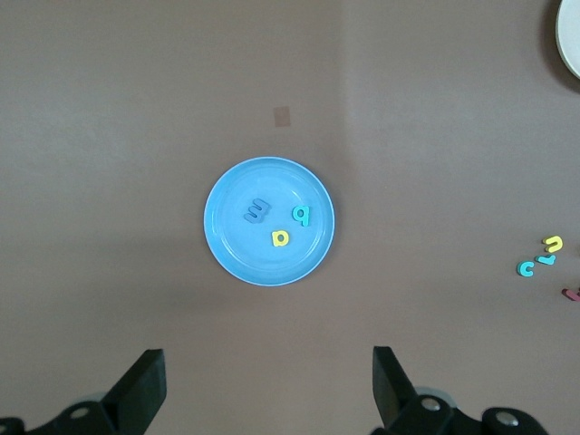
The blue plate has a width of 20.0 cm.
